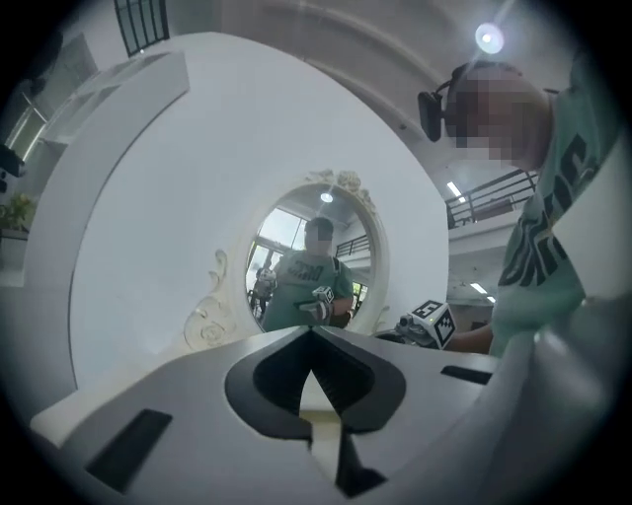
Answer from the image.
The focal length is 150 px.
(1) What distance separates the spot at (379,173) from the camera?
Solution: Roughly 24.8 in
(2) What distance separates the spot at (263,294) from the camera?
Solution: Roughly 16.7 in
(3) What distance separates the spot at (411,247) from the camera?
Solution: Roughly 24.7 in
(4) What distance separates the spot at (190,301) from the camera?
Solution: Roughly 13.1 in
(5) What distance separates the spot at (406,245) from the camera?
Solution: Roughly 24.2 in
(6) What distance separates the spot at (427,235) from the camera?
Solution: Roughly 27.7 in
